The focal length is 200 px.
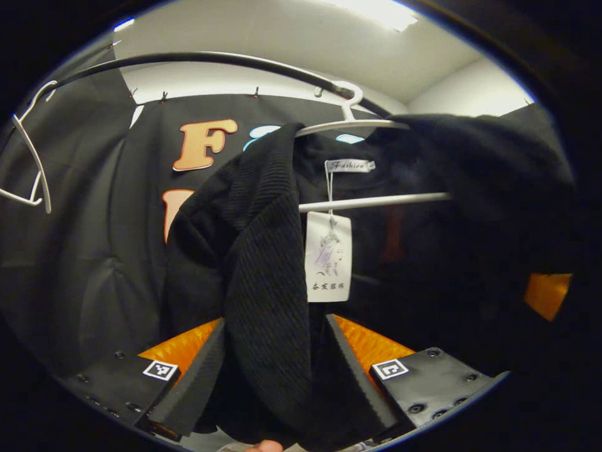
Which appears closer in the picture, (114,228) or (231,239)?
(231,239)

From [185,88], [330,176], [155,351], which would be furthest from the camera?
[185,88]

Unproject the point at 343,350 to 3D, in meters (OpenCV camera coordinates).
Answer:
(0.025, 0.076, 0.088)

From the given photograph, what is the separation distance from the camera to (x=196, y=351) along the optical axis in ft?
0.260

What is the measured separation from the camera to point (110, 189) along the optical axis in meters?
0.570

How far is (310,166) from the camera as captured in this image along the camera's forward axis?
0.681 feet

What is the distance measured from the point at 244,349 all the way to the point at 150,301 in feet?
2.810

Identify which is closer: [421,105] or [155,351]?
[155,351]

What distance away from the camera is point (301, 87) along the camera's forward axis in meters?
1.153

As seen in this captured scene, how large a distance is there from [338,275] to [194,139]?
0.923m

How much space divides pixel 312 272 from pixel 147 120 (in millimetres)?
1197

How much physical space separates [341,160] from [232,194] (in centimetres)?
12.3

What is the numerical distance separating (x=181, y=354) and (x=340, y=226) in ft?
0.562

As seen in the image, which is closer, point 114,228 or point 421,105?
point 114,228

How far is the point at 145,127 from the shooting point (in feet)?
2.259

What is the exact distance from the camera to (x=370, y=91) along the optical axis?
1842 mm

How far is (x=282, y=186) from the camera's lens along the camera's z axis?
0.490 feet

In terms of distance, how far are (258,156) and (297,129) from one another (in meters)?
0.055

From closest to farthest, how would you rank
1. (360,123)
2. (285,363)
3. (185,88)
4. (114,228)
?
(285,363), (360,123), (114,228), (185,88)

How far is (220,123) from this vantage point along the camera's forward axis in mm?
796

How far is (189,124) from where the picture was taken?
753 mm

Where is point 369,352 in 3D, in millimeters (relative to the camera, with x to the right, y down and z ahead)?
(39, 76, 83)

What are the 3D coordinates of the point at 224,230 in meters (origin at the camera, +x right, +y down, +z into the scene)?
(-0.072, 0.005, 0.179)
